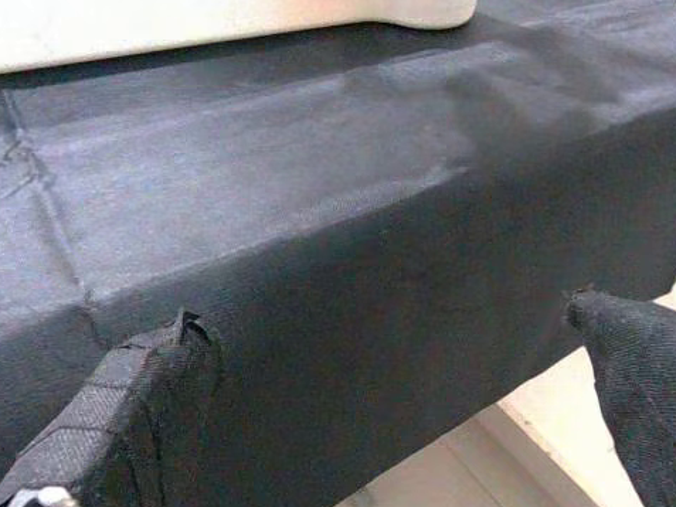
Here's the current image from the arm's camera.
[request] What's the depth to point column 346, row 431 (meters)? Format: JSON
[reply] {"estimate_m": 0.19}
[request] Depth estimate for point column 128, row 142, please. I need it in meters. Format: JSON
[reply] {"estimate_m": 0.19}
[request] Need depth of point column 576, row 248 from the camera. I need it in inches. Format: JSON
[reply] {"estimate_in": 9}
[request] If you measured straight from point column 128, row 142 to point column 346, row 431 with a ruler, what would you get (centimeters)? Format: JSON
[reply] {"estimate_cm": 12}
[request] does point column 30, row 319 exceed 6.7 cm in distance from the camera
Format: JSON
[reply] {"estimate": true}
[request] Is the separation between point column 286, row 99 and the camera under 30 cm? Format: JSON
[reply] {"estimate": true}
